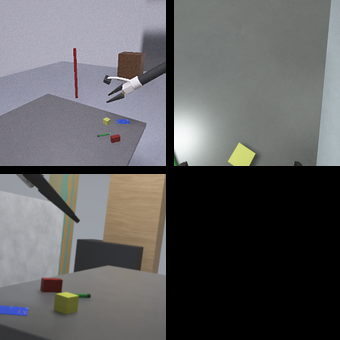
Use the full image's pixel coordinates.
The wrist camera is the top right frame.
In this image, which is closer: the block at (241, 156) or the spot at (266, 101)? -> The block at (241, 156)
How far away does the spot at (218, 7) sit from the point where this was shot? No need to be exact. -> Approx. 18 inches
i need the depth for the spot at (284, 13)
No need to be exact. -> Approx. 20 inches
